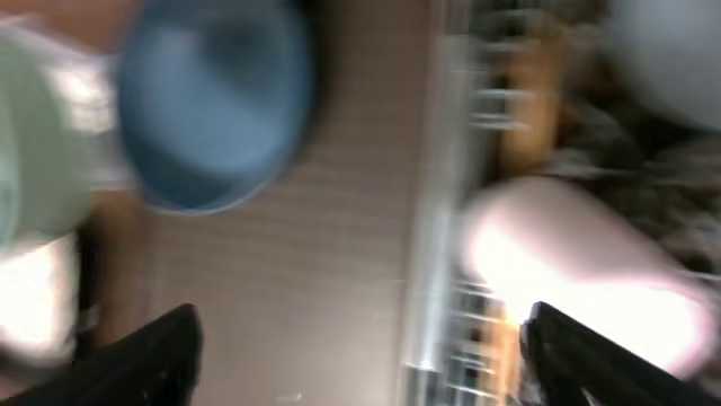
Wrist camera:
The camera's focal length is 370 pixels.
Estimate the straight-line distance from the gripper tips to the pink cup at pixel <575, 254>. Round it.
10 cm
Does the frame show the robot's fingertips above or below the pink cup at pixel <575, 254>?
below
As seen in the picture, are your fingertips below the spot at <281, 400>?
no
